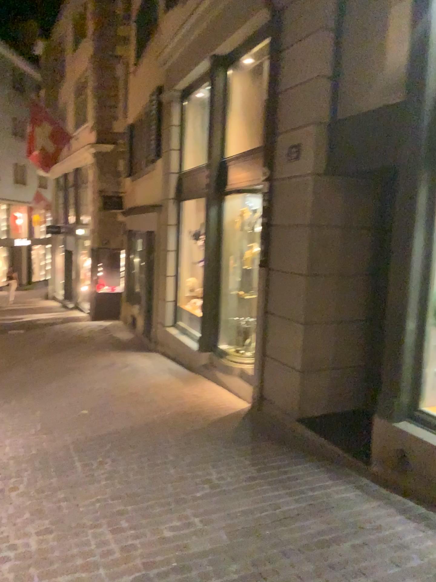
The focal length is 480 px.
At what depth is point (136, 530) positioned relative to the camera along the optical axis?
291 cm

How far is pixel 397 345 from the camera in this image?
3.67m

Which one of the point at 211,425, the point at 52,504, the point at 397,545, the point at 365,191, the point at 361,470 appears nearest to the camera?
the point at 397,545

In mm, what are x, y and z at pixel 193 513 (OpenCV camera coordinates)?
(-155, 1469, 3100)

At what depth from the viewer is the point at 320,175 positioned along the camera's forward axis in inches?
180

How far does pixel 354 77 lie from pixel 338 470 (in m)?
3.31

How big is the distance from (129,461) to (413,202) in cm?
297

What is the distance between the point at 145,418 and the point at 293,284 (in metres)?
2.03

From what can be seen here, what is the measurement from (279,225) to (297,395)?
172 centimetres

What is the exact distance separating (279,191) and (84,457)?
3038 millimetres

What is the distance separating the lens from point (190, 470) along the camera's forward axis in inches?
147

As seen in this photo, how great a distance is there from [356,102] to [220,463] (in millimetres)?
3277

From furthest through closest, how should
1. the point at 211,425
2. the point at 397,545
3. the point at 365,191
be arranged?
the point at 211,425
the point at 365,191
the point at 397,545

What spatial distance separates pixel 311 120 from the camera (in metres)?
4.52

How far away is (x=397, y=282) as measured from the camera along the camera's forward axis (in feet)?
11.9

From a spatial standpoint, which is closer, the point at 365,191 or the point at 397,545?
the point at 397,545

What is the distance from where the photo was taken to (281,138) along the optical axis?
473 centimetres

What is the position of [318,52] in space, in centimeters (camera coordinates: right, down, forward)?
(92, -213, 443)

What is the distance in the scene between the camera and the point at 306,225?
4.58m

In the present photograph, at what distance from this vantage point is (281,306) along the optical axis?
4.97 metres

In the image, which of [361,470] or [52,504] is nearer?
[52,504]

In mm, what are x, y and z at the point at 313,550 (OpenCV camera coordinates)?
(539, 1486, 2707)
